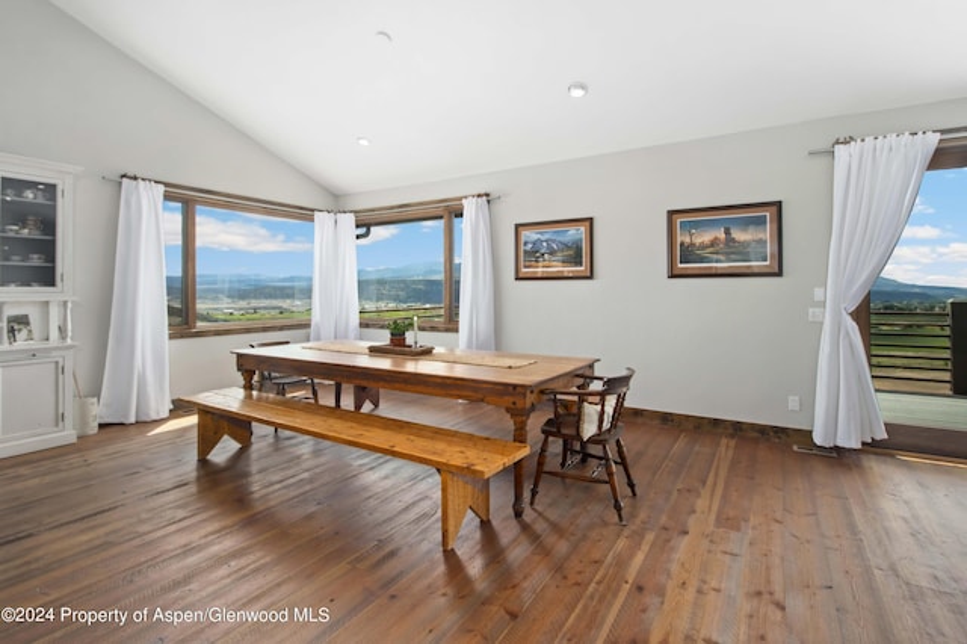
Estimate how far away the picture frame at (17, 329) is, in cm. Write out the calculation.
Endpoints: (19, 313), (19, 343)
True size: about 22.3 cm
Size in the image = 343 - 313 = 30 px
Focal length: about 480 px
Distance from the camera = focal length * true size / size in the image = 480 * 22.3 / 30 = 356.8 cm
